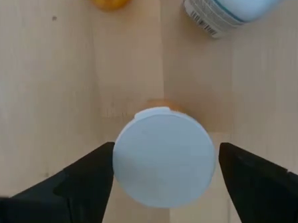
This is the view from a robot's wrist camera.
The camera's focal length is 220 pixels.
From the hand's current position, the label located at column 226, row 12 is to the right.
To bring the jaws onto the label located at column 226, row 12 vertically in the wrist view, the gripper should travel 0.07 meters up.
